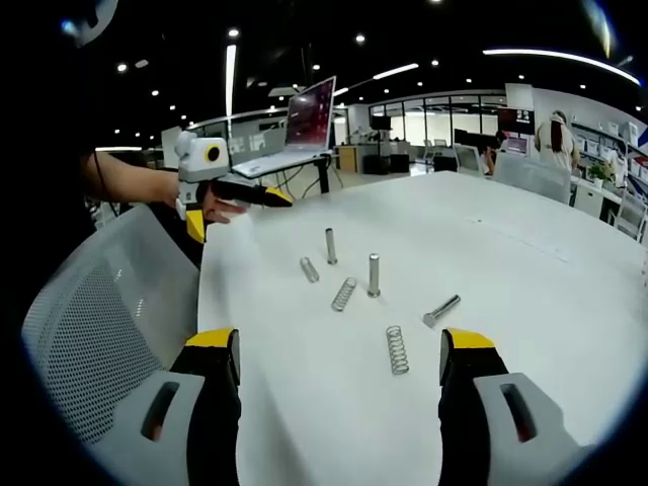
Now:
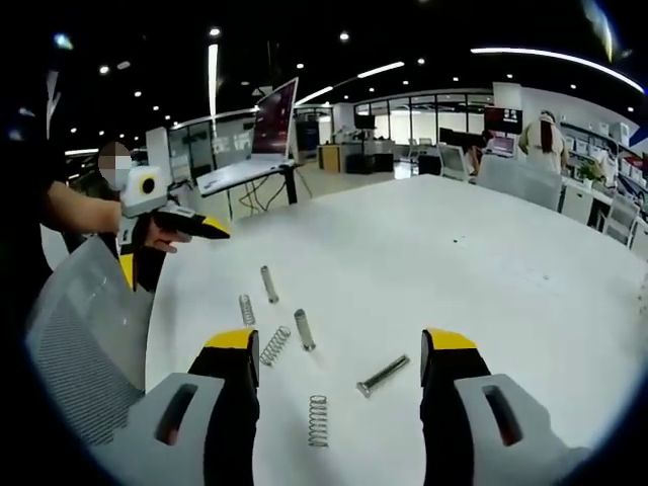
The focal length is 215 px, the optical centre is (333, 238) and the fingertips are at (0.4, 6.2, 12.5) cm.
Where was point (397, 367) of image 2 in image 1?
[452, 303]
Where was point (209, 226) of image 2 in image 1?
[272, 194]
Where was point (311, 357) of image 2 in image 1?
[377, 302]
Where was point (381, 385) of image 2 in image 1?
[442, 316]
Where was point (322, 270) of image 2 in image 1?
[370, 240]
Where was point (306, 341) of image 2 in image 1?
[373, 288]
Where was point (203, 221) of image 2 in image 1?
[265, 190]
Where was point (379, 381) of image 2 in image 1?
[441, 313]
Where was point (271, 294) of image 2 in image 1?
[331, 256]
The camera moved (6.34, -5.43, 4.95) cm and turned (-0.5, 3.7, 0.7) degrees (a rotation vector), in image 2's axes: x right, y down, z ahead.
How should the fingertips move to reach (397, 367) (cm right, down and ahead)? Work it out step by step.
Match in image 1: (452, 303)
Lens distortion: too large to triangulate
Depth ~ 18.3 cm
Right of the camera ~ 6.5 cm
Down from the camera ~ 13.2 cm
From the fingertips = (right, down, depth) - fingertips = (6.5, 13.2, 18.3) - (0.4, 6.2, 12.5) = (6.1, 7.0, 5.8) cm
Between the fingers? no
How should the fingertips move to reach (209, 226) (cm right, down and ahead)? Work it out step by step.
Match in image 1: (272, 194)
Lens distortion: too large to triangulate
Depth ~ 28.0 cm
Right of the camera ~ -18.4 cm
Down from the camera ~ -1.7 cm
From the fingertips = (right, down, depth) - fingertips = (-18.4, -1.7, 28.0) - (0.4, 6.2, 12.5) = (-18.8, -7.9, 15.5) cm
Between the fingers? no
